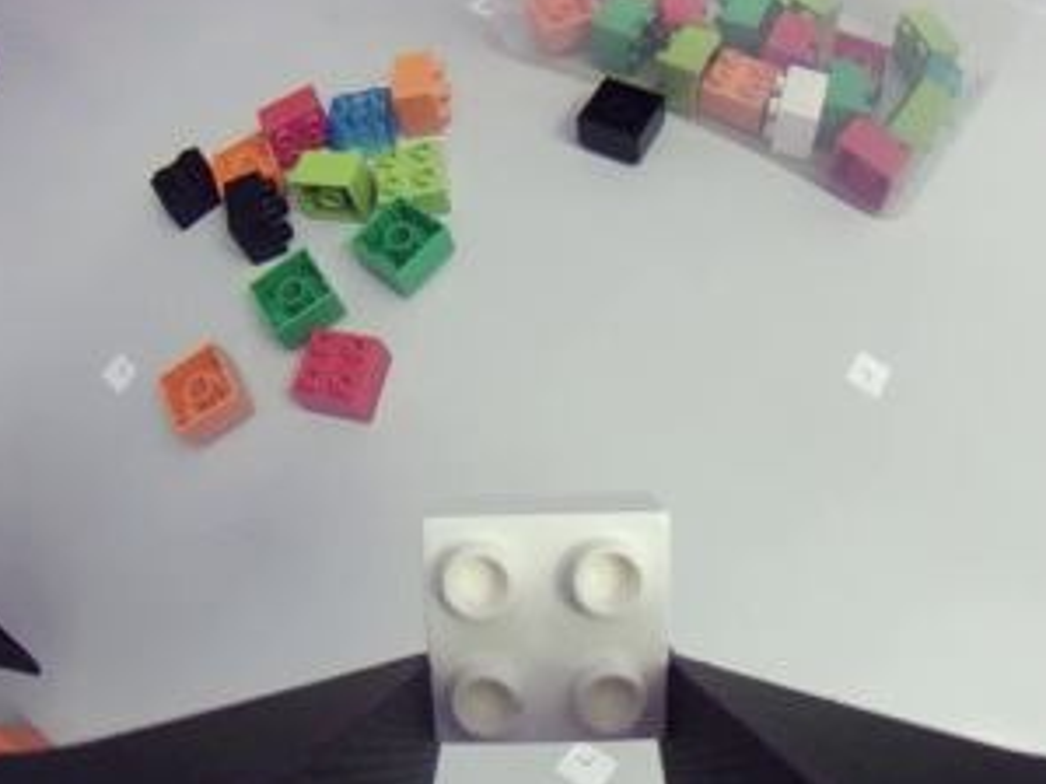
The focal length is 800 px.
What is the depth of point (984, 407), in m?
0.309
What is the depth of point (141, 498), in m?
0.328
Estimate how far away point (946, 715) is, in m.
0.274
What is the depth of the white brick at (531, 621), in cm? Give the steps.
True size: about 3.0 cm
Edge pixels: (425, 621), (666, 621)
Apparent size = 666 - 425 = 241 px
Depth = focal length * true size / apparent size = 800 * 3.0 / 241 = 10.0 cm
